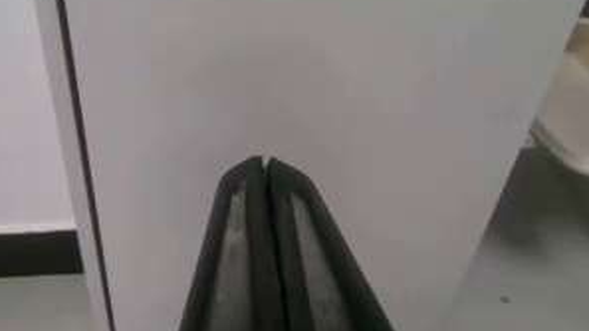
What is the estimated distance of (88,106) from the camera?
1.014ft

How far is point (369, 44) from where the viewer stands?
326 millimetres

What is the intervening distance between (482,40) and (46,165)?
0.514 meters

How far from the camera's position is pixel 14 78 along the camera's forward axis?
623mm

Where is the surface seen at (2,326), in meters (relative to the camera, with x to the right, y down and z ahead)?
(-0.346, 0.191, 0.729)

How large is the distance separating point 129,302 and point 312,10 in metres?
0.221

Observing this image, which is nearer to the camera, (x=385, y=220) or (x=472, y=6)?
(x=472, y=6)

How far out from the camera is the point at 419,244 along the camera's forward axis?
43.4 cm

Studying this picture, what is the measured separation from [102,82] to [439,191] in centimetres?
21.0

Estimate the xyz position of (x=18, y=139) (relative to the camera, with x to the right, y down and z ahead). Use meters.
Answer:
(-0.295, -0.028, 0.670)

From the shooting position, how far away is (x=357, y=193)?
0.390m

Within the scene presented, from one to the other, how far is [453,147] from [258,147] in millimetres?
112

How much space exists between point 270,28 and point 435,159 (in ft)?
0.441

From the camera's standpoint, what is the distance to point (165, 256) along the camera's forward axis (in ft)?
1.277

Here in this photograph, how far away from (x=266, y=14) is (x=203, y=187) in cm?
10.6

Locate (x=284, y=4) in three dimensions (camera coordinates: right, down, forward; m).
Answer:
(-0.006, -0.072, 0.301)

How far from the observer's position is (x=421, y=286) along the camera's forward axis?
1.524 ft

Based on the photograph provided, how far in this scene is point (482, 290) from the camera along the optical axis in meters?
0.673

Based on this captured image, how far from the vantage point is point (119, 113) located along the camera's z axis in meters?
0.317
